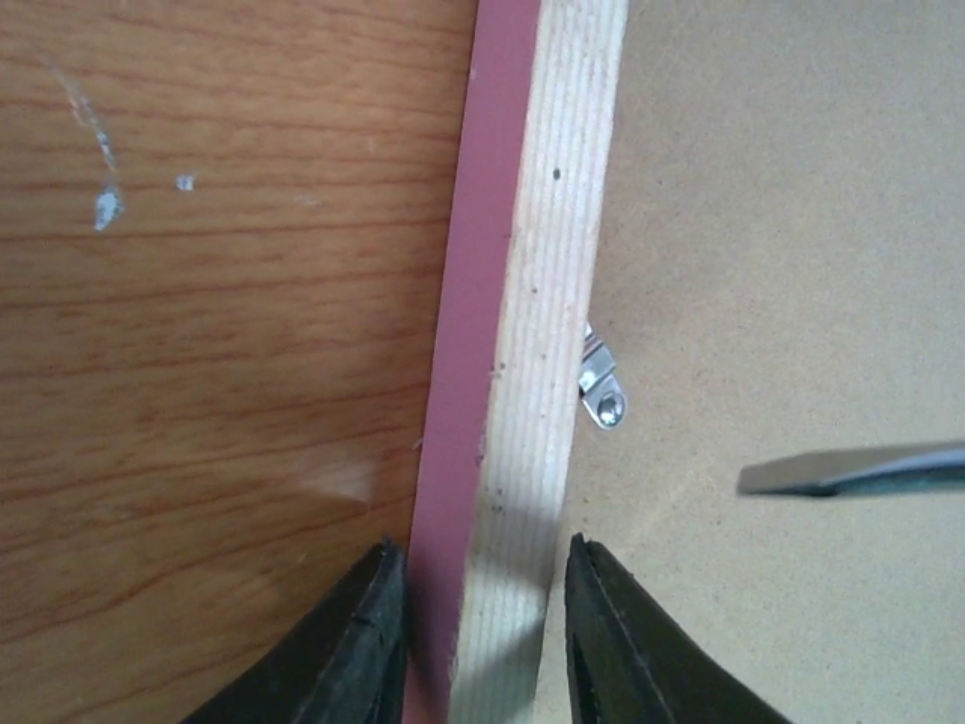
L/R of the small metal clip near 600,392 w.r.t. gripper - right
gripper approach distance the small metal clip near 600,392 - 2.4 cm
